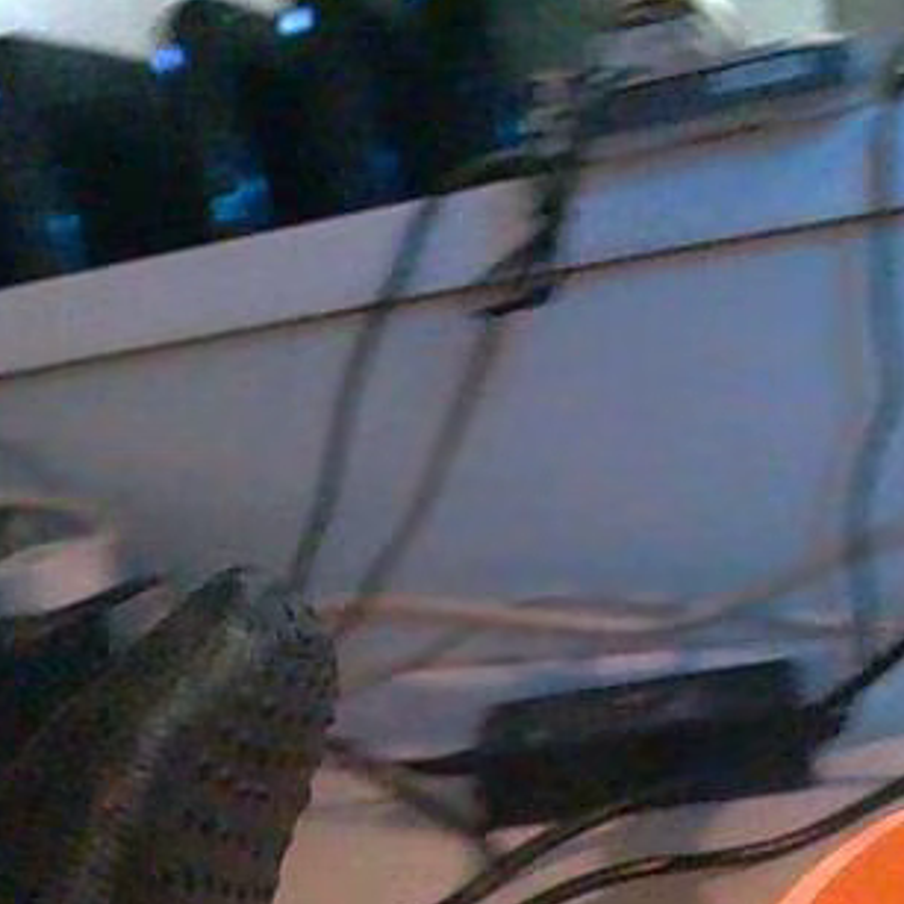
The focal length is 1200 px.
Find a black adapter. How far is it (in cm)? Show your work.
Location: (687, 737)
Endpoints: (467, 769), (814, 721)
Span in the image = √((814 − 467)² + (769 − 721)²) = 350 px
Real span ≈ 13.4 cm
Depth = focal length × real span / span in the image = 1200 × 13.4 / 350 = 45.9 cm
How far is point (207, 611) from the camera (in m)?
0.09
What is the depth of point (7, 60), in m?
0.54
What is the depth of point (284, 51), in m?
0.54
